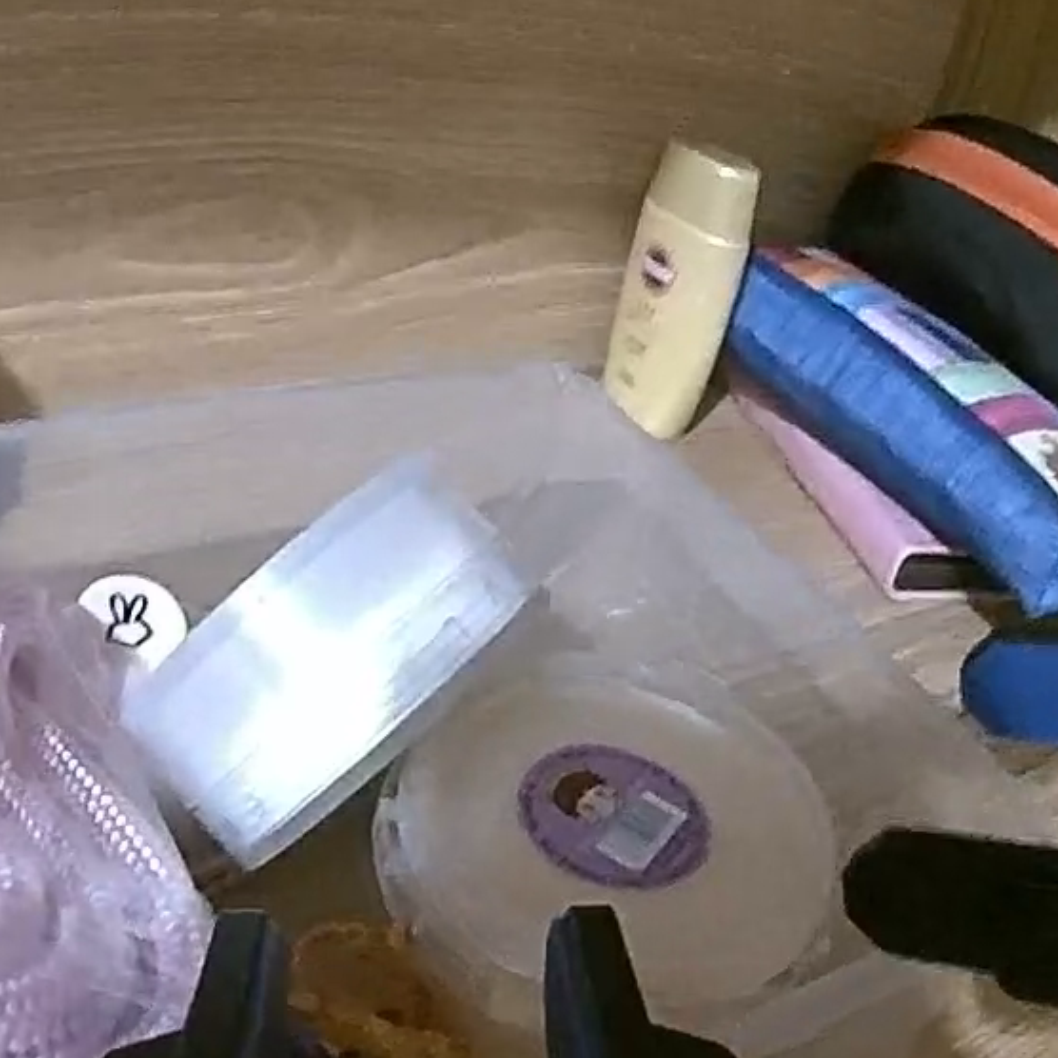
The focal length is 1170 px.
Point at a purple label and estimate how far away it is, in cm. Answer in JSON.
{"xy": [609, 815], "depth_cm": 16.7}
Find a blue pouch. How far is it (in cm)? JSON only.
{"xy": [853, 360], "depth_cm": 34.3}
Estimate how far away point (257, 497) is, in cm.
24.2
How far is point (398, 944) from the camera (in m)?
0.154
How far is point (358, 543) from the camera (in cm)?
15.5
